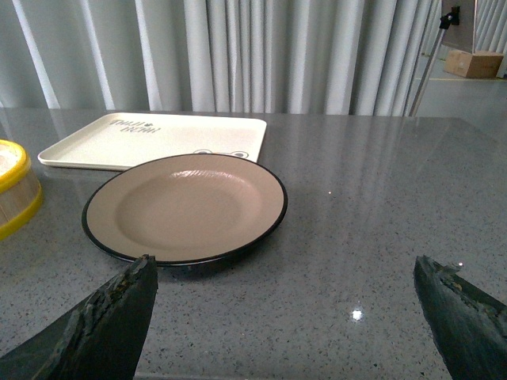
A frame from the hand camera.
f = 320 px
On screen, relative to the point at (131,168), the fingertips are lower.
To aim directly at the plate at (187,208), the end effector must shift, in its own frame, down.
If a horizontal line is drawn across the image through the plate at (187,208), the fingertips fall below it.
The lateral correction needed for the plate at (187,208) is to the left.
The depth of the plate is 39.2 cm.
